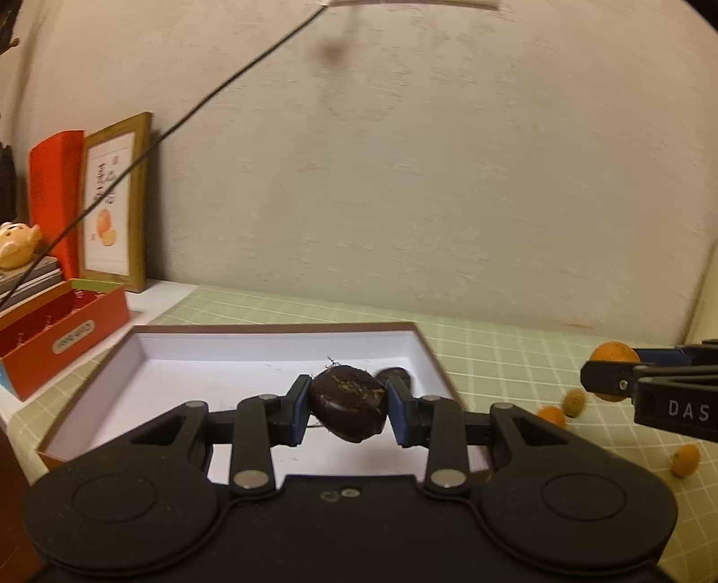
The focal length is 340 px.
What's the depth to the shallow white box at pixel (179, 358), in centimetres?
Its depth is about 35.0 cm.

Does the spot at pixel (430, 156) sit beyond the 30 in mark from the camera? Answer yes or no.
No.

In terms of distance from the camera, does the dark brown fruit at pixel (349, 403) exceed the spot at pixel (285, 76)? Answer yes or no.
No.

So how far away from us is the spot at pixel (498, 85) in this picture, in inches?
Roughly 14.3 in from the viewpoint.

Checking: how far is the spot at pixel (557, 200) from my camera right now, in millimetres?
The depth is 403 mm.

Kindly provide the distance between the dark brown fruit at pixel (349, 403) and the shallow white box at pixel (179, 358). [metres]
roughly 0.296 m

